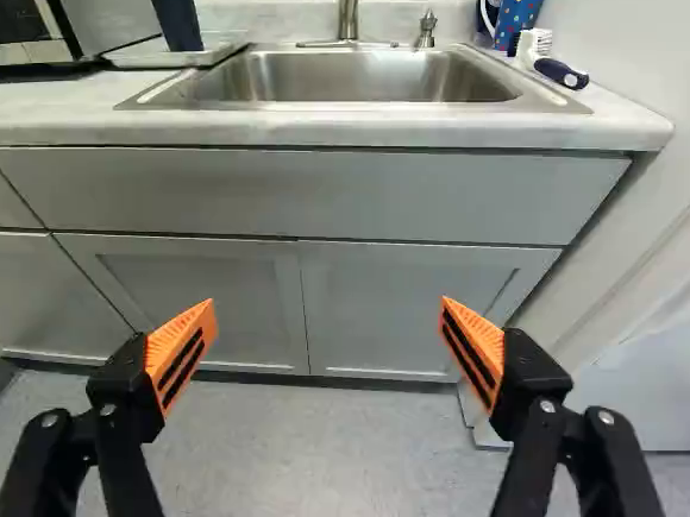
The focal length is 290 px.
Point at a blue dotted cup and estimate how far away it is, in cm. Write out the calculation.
Position in the image: (522, 7)
Edge pixels: (501, 6), (538, 14)
Apparent span = √((538 − 501)² + (14 − 6)²) = 38 px
Real span ≈ 8.0 cm
Distance = focal length × real span / apparent span = 290 × 8.0 / 38 = 61.1 cm
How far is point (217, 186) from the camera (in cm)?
42.5
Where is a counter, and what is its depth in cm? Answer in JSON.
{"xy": [326, 127], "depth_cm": 36.1}
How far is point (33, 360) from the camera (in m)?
0.992
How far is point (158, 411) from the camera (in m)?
0.120
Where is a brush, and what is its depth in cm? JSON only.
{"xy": [560, 73], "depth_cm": 44.5}
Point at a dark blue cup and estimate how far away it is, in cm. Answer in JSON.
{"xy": [174, 4], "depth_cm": 55.4}
